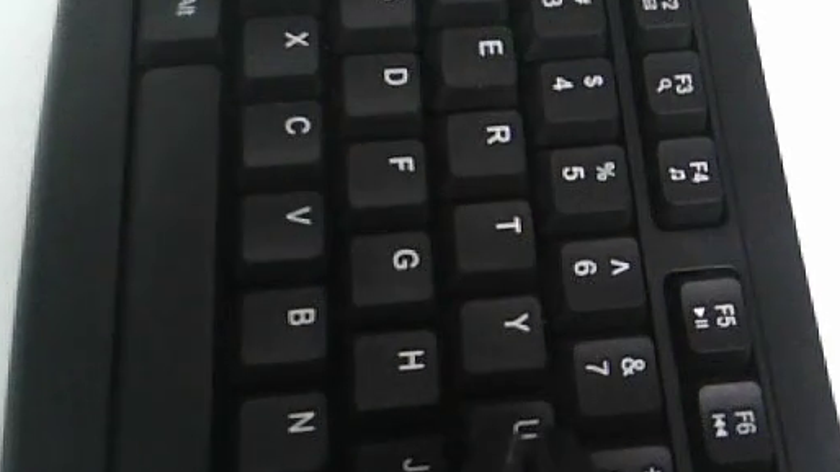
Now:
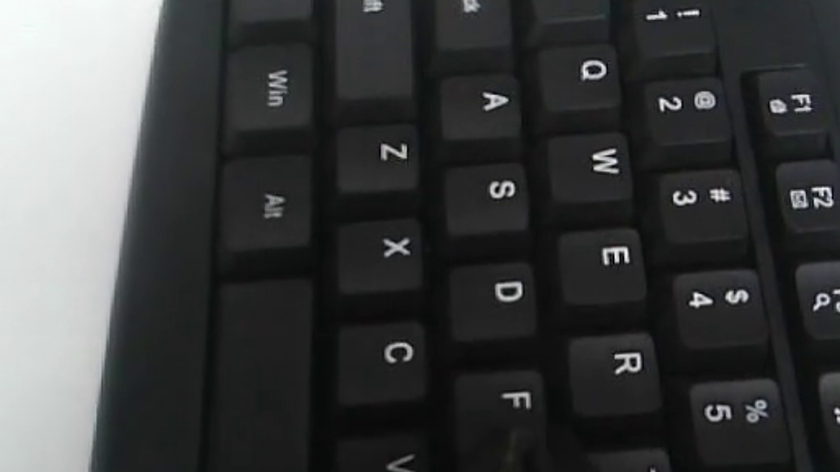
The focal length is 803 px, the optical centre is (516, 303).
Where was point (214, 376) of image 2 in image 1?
[133, 147]
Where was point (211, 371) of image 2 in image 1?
[130, 144]
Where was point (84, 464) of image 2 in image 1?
[18, 238]
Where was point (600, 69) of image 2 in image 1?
out of view
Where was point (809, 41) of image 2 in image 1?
out of view
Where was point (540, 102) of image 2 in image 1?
out of view
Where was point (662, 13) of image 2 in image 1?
out of view
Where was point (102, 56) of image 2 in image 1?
out of view
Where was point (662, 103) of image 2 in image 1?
out of view
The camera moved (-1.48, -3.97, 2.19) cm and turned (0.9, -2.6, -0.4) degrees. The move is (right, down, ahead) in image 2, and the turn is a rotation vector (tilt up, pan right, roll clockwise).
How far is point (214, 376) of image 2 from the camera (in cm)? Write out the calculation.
Same point in image 1: (133, 147)
Lens distortion: small
Corrected for the turn = (133, 147) rotated by (-0.9, 2.6, 0.4) degrees = (179, 161)
Parallax in y = 161 - 376 = -215 px
Pixels from centre = 161 - 303 = -142 px
Depth = (focal length * move down - pixels from centre * move ahead) / parallax = (803 * (-3.97) - (-142) * 2.19) / (-215) = (-3187.91 - (-310.98)) / (-215) = -2876.93 / (-215) = 13.4 cm
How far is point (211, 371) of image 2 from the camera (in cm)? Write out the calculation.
Same point in image 1: (130, 144)
Lens distortion: small
Corrected for the turn = (130, 144) rotated by (-0.9, 2.6, 0.4) degrees = (176, 158)
Parallax in y = 158 - 371 = -213 px
Pixels from centre = 158 - 303 = -145 px
Depth = (focal length * move down - pixels from centre * move ahead) / parallax = (803 * (-3.97) - (-145) * 2.19) / (-213) = (-3187.91 - (-317.55)) / (-213) = -2870.36 / (-213) = 13.5 cm
